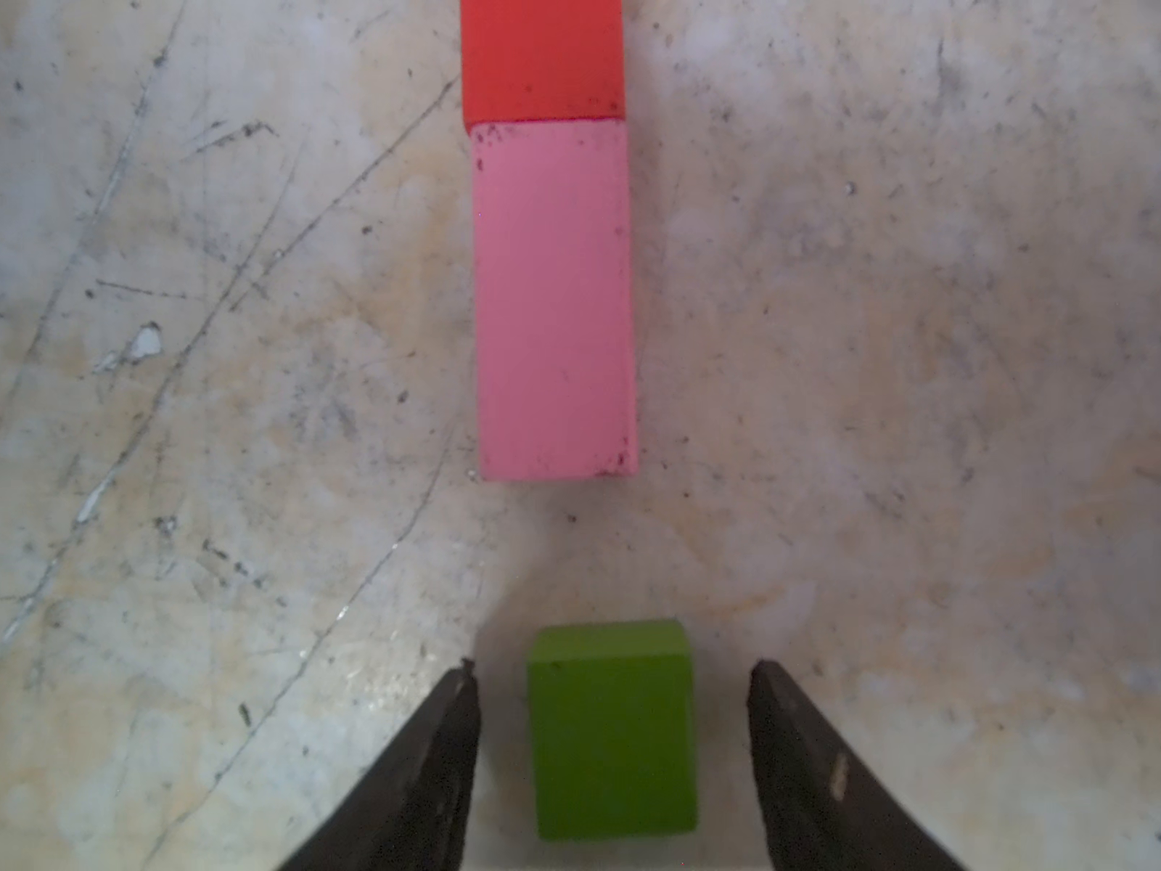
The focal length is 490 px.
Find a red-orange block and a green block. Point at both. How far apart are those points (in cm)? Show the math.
Red-orange block: pixel (542, 49), depth: about 8.8 cm
Green block: pixel (605, 676), depth: about 8.7 cm
Offset across the image: about 10.6 cm
Depth offset = 8.8 - 8.7 = 0.1 cm
Straight-line distance = sqrt(offset across the image^2 + depth offset^2) = sqrt(10.6^2 + 0.1^2) = 10.6 cm
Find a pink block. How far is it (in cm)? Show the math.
Position in the image: (552, 225)
Edges: (547, 121), (559, 478)
Size in the image = sqrt((559 - 547)^2 + (478 - 121)^2) = 357 px
Actual size: about 6.0 cm
Distance from the camera = focal length * actual size / size in the image = 490 * 6.0 / 357 = 8.2 cm
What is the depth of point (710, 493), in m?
0.102
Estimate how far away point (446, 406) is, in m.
0.102
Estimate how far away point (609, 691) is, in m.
0.087
